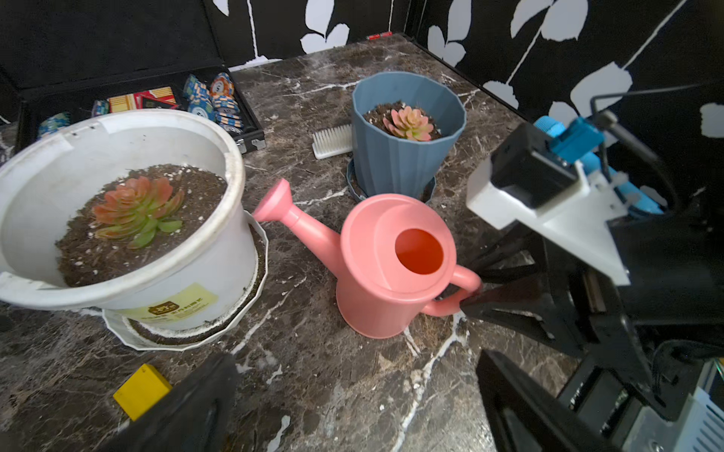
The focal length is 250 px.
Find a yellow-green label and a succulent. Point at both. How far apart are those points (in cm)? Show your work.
Yellow-green label: at (194, 298), depth: about 21.4 cm
Succulent: at (137, 209), depth: about 20.5 cm
Gap across the image: about 8.2 cm
Depth gap = 21.4 - 20.5 = 0.9 cm
Distance = sqrt(gap across the image^2 + depth gap^2) = sqrt(8.2^2 + 0.9^2) = 8.2 cm
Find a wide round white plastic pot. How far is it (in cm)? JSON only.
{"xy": [56, 174], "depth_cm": 20.3}
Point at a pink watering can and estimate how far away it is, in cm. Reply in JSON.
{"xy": [390, 256], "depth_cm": 19.4}
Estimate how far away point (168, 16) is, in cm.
40.9
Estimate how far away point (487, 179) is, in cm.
13.4
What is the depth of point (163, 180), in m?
0.225
